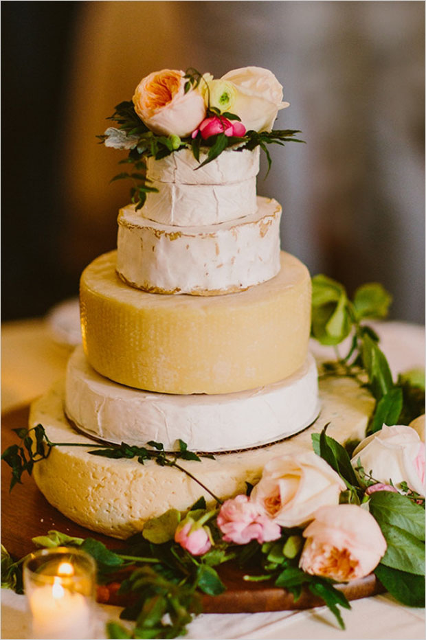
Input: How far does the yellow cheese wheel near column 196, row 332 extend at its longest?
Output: 20.2 cm
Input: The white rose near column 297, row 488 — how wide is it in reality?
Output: 7.7 cm
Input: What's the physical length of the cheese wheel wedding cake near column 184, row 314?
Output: 41.8 cm
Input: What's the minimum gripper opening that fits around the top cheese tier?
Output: 9.7 cm
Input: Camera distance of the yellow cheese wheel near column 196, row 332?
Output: 96.4 cm
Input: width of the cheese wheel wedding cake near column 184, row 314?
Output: 27.3 cm
